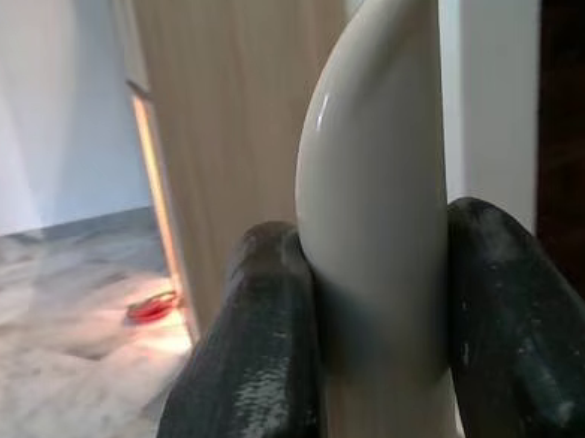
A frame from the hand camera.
### I need the actual distance from the dustpan handle at x=379, y=275 to the spot at x=353, y=280, not the on-screen one.
0.3 cm

### how far away is the spot at x=451, y=317 from the spot at x=367, y=76
3.5 cm

### What is the depth value of the dustpan handle at x=379, y=275?
7.8 cm

### Say the depth of the spot at x=353, y=280.
7.9 cm

### What is the true 3D distance from the spot at x=385, y=69 to the spot at x=320, y=199?
1.8 cm

### Which one is more distant from the lens: the spot at x=401, y=340 or the spot at x=476, y=114?
the spot at x=476, y=114

### For this image, determine the depth of the spot at x=320, y=199.
7.7 cm

### Is the spot at x=385, y=69 more distant from the camera than 20 cm?
nope

